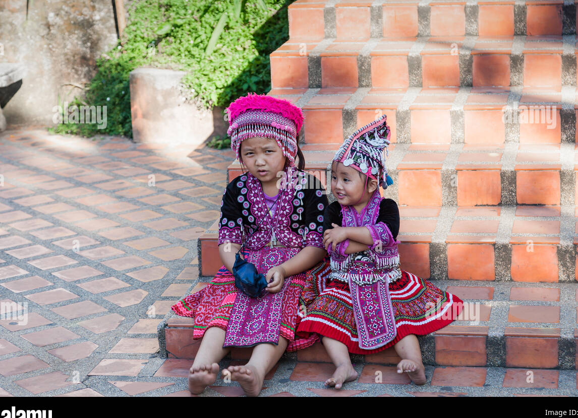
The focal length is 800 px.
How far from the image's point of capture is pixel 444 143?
4.29m

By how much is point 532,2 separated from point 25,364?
357 centimetres

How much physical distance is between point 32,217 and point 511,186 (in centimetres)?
303

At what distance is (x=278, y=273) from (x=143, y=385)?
670 millimetres

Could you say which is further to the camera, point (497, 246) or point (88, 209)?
point (88, 209)

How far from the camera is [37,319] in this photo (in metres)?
3.73

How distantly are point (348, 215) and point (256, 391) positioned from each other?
79cm

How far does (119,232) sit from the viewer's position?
483 cm

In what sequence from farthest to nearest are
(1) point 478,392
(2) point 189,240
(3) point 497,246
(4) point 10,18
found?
(4) point 10,18
(2) point 189,240
(3) point 497,246
(1) point 478,392

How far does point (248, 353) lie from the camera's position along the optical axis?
3.23 m

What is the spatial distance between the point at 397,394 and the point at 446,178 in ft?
4.33

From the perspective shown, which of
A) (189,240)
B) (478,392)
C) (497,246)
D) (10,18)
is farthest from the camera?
(10,18)

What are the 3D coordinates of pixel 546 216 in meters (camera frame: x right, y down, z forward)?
(1.20, 0.04, 3.71)

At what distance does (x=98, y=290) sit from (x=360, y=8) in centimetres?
247

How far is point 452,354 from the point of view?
311cm

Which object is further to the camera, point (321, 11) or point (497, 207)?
point (321, 11)

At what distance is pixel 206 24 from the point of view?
23.1 ft

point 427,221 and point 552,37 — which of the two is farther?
point 552,37

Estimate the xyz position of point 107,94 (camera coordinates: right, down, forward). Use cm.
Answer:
(-165, -104, 728)

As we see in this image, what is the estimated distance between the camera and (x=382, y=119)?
3.20 metres

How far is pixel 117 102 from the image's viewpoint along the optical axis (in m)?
7.18

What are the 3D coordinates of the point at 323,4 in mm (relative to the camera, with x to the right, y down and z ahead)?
(227, -1341, 5235)

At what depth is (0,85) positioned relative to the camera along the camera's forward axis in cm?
690
